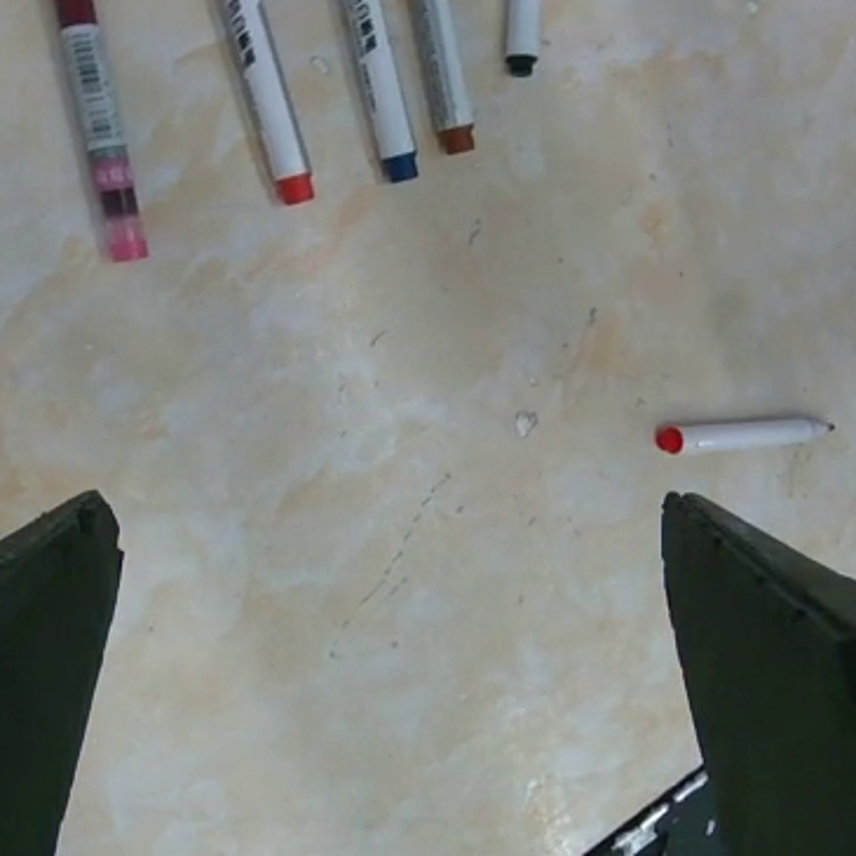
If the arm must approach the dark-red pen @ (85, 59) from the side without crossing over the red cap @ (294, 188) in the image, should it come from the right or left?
left
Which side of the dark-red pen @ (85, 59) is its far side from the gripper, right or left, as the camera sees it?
left
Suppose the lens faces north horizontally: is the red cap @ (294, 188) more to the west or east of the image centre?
west
